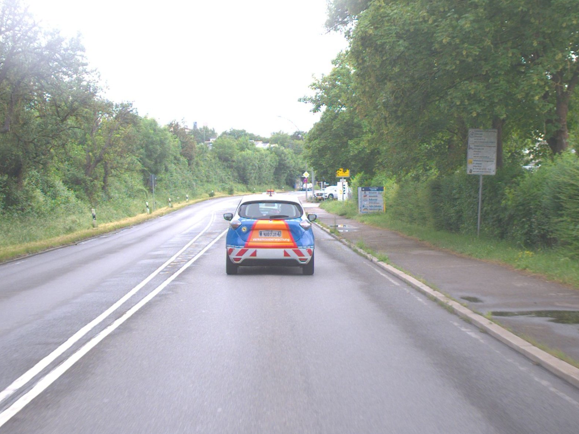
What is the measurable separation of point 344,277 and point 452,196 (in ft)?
69.2

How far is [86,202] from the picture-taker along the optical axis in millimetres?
69639

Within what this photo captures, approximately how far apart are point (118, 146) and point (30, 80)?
33.6 m

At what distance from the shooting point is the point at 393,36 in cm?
3015

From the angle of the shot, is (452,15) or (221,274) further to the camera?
(452,15)

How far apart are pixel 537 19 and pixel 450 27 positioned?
367 centimetres

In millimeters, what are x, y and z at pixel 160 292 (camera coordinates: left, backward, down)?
(1918, -18768, 1110)

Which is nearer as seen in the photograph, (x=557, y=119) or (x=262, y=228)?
(x=262, y=228)

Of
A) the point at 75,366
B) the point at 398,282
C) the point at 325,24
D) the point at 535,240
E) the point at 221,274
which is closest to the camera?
the point at 75,366

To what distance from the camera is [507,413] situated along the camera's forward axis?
8688 millimetres

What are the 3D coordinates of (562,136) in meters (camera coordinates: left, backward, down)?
(-6.97, -32.36, -2.04)

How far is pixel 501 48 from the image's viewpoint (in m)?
30.2

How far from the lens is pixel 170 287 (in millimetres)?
19738

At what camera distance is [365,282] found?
2079cm

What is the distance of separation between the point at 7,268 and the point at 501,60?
12259 millimetres

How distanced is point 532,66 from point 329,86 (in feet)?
134

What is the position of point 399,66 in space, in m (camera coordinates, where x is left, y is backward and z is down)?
(-2.75, -31.55, -3.73)

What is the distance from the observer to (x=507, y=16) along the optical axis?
33.1 metres

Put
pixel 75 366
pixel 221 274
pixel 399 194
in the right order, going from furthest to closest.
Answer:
pixel 399 194 > pixel 221 274 > pixel 75 366

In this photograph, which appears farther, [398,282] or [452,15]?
[452,15]

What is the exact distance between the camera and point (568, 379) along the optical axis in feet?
34.1

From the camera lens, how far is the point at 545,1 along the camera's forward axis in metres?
30.4

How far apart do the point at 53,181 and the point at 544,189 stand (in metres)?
41.2
